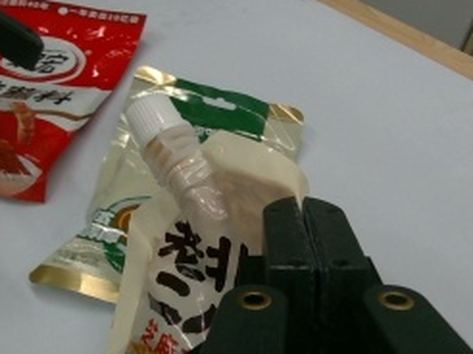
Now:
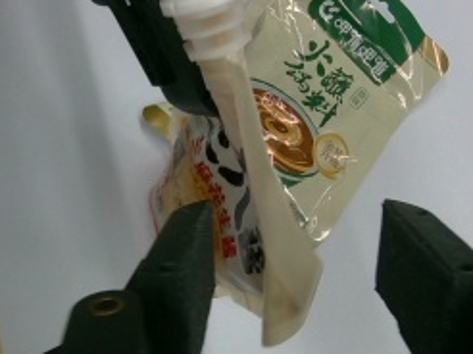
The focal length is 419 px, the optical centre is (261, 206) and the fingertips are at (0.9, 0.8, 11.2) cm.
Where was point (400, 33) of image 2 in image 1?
[248, 112]
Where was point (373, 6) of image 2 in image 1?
[212, 104]
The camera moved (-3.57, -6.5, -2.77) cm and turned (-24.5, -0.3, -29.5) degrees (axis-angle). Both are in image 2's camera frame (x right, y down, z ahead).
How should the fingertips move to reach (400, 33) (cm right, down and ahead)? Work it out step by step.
In image 1: (248, 112)
Lens distortion: small
Without the rotation = (248, 112) rotated by (24.5, 0.3, 29.5) degrees = (358, -94)
Shift in y = -94 - 33 = -127 px
Pixels from centre = -94 - 206 = -300 px
Depth = (focal length * move down - pixels from centre * move ahead) / shift = (419 * (-6.5) - (-300) * (-2.77)) / (-127) = (-2723.5 - 831) / (-127) = -3554.5 / (-127) = 28.0 cm
Right of the camera: about 9.4 cm
Down from the camera: about -11.7 cm
From the fingertips = (right, down, depth) - fingertips = (9.4, -11.7, 28.0) - (0.9, 0.8, 11.2) = (8.5, -12.5, 16.8) cm
Is that point where the fingertips would close? no
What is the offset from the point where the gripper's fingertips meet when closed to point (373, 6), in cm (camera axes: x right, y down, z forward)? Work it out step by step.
In image 1: (212, 104)
Lens distortion: small
Without the rotation = (212, 104) rotated by (24.5, 0.3, 29.5) degrees = (326, -129)
Shift in y = -129 - 6 = -135 px
Pixels from centre = -129 - 206 = -335 px
Depth = (focal length * move down - pixels from centre * move ahead) / shift = (419 * (-6.5) - (-335) * (-2.77)) / (-135) = (-2723.5 - 927.95) / (-135) = -3651.45 / (-135) = 27.0 cm
Right of the camera = (x - centre x) * depth / focal length = (373 - 261) * 27.0 / 419 = 7.2 cm
Down from the camera = (y - centre y) * depth / focal length = (6 - 206) * 27.0 / 419 = -12.9 cm
From the fingertips = (right, down, depth) - fingertips = (7.2, -12.9, 27.0) - (0.9, 0.8, 11.2) = (6.3, -13.7, 15.8) cm
Is that point where the fingertips would close? no
